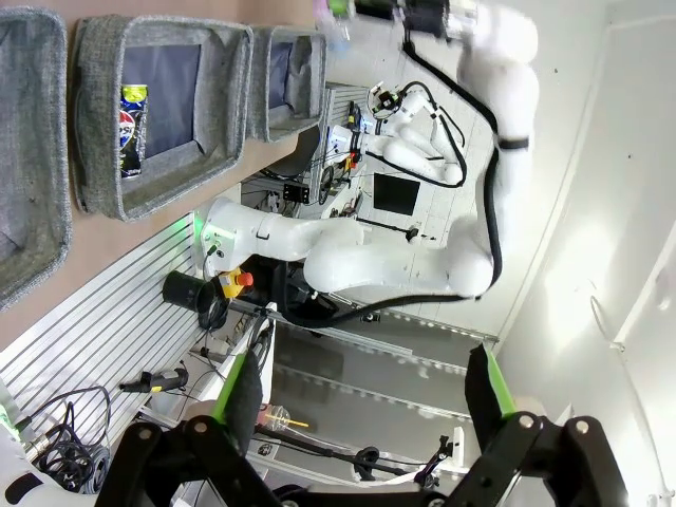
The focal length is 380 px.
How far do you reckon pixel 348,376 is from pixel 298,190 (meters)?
About 2.098 meters.

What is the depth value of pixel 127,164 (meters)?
About 0.379 meters.

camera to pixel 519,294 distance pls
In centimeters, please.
About 376.6 centimeters.

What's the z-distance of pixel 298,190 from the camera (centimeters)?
About 207.1 centimeters.

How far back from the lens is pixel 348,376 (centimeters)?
About 352.1 centimeters.

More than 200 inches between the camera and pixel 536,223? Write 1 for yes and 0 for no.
0

